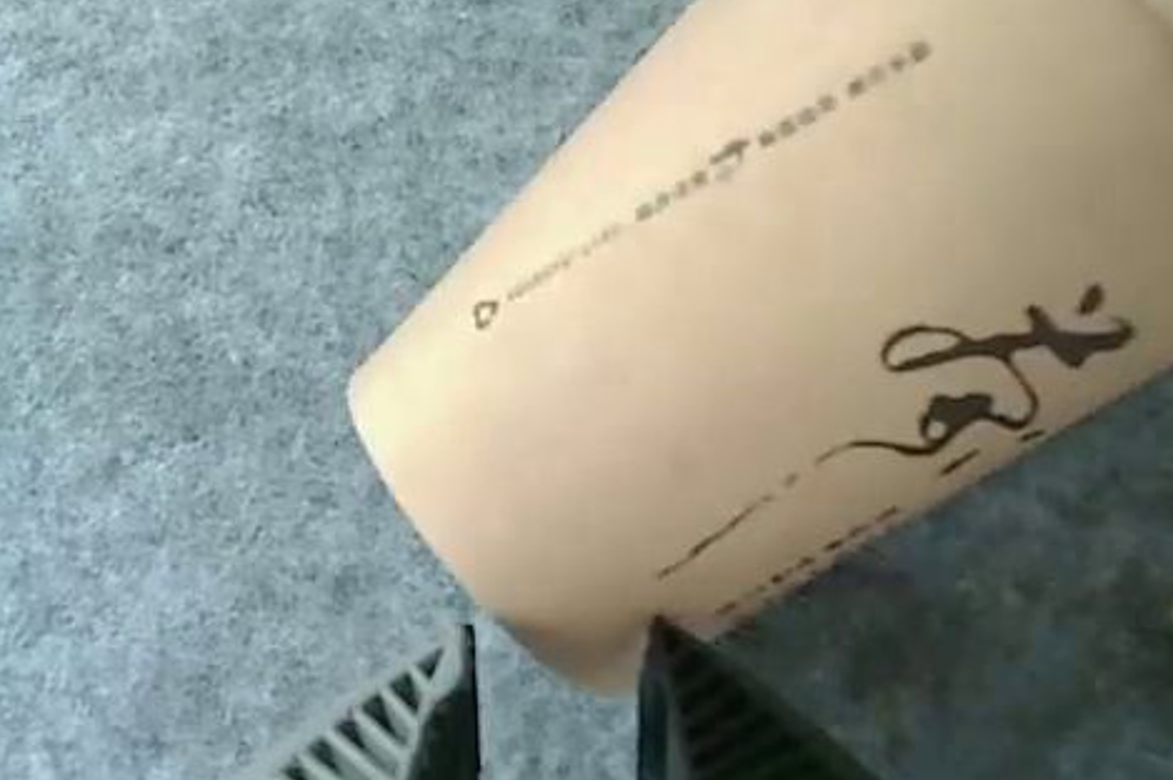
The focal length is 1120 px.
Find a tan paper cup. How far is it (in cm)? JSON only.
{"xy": [941, 176], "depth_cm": 10.6}
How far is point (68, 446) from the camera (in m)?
0.195
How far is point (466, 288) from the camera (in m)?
0.129
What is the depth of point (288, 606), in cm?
17.7
